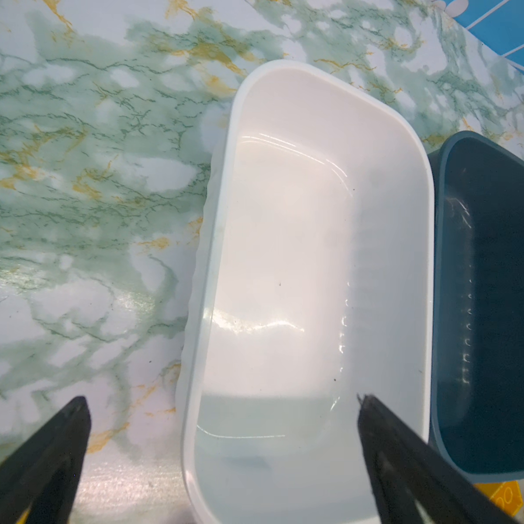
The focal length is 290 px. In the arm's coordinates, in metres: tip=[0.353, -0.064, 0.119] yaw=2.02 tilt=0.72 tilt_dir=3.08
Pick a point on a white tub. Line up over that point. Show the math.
White tub: pixel (310, 321)
Spot straight below the gripper: (154, 351)
Offset right in the image ≈ 0.123 m
Offset up in the image ≈ 0.013 m
Image right, in the arm's axes = (cos(yaw), sin(yaw)) = (cos(2.02), sin(2.02)) = (-0.434, 0.901)
Image up, in the arm's axes = (-sin(yaw), cos(yaw)) = (-0.901, -0.434)
Move = offset right × image right + offset up × image up = 0.123 × (-0.434, 0.901) + 0.013 × (-0.901, -0.434) = (-0.065, 0.105) m
Goal = tip + move = (0.353, -0.064) + (-0.065, 0.105) = (0.288, 0.041) m
Distance to move = √((-0.065)² + 0.105²) = 0.123 m
Already lined up (within 0.02 m)? 0.123 ≥ 0.02, so no
